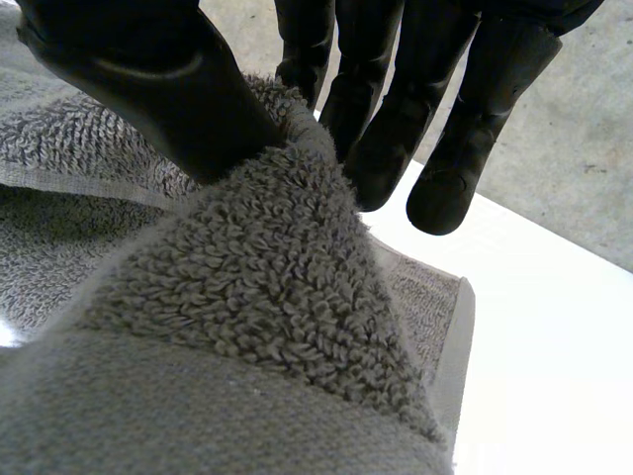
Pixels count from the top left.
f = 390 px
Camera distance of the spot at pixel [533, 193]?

0.601 metres

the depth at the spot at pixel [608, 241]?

0.575 metres

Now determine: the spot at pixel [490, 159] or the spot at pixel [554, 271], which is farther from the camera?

the spot at pixel [490, 159]

